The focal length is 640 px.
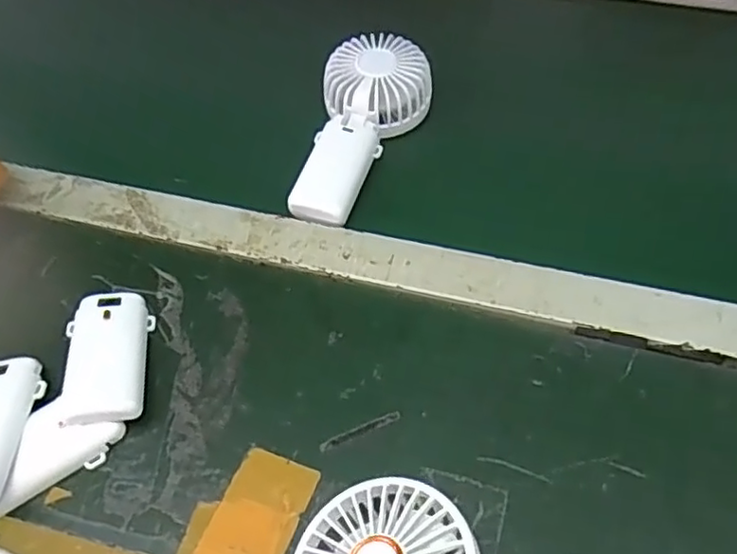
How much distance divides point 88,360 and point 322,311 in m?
0.146

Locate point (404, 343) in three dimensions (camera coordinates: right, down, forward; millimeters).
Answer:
(23, 43, 412)

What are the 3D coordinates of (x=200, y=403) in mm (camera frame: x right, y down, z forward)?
(-102, 77, 391)

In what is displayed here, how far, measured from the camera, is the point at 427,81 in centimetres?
51.2

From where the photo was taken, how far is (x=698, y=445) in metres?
0.372

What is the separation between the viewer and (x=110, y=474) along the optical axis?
14.37 inches

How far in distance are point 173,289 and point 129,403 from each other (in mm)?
94

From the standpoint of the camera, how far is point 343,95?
0.509 m

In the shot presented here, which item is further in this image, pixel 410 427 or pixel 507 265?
pixel 507 265

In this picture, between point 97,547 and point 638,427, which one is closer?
point 97,547

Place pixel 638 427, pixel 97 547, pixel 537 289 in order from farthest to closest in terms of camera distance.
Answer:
1. pixel 537 289
2. pixel 638 427
3. pixel 97 547

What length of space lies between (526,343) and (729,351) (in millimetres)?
125

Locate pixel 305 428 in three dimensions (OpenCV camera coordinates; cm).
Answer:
(-3.7, 9.0, 38.2)

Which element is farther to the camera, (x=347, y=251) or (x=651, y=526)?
(x=347, y=251)

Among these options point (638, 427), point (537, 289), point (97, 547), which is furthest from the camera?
point (537, 289)

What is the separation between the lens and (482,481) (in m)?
0.364

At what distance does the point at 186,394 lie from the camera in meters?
0.394

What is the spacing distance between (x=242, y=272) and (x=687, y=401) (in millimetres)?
297

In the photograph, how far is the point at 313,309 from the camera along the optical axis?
42.9 centimetres

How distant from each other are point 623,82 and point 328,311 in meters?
0.473

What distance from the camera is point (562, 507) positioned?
1.159 ft

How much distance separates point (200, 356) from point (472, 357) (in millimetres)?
173

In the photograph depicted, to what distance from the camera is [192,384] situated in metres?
0.398
